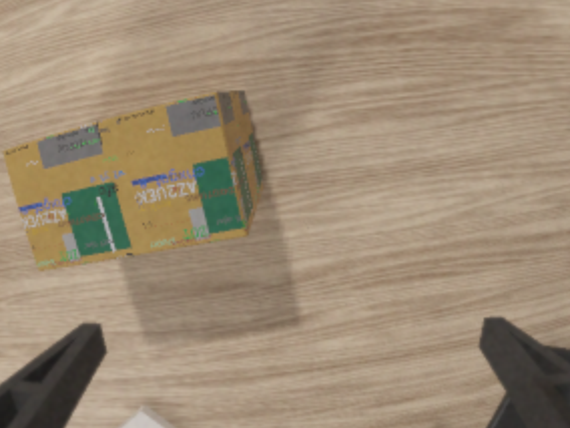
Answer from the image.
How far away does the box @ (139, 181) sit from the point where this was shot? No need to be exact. 0.15 m.
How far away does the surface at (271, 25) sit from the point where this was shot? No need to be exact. 0.21 m.
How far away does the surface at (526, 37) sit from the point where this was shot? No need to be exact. 0.21 m.
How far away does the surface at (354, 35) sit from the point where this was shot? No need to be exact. 0.21 m.
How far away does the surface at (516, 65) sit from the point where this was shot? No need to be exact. 0.21 m.
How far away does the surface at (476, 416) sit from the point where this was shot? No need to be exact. 0.28 m.
